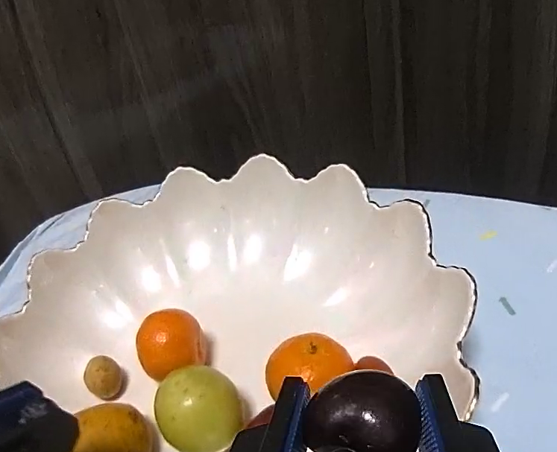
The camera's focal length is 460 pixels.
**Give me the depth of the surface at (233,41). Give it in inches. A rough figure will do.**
20 in

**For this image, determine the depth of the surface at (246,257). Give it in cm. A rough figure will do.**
32 cm

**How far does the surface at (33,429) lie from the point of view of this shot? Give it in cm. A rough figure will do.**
13 cm

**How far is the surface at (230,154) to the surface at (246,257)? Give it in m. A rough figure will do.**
0.28 m

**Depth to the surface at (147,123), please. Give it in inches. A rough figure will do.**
20 in

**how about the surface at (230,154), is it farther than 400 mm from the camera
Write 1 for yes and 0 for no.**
1

